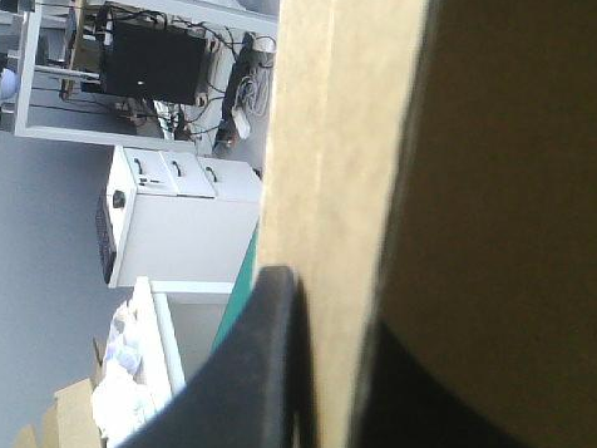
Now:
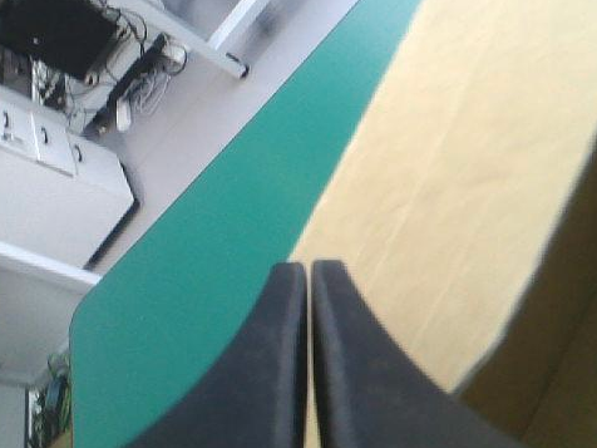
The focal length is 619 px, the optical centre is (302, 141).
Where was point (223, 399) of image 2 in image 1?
on the gripper
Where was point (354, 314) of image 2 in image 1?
on the gripper
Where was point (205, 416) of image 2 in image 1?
on the gripper
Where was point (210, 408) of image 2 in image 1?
on the gripper
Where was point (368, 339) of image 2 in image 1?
on the gripper
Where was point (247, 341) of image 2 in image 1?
on the gripper
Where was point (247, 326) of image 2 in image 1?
on the gripper
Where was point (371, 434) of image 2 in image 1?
on the gripper
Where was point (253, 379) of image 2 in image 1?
on the gripper
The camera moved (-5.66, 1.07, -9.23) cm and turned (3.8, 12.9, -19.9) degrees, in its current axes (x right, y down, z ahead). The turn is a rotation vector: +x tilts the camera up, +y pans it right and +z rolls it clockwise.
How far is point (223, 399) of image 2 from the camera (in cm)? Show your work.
In image 1: it moves with the camera, so can't triangulate
Depth ≈ 7.3 cm
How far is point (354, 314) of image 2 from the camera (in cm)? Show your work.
In image 1: it moves with the camera, so can't triangulate
Depth ≈ 9.4 cm
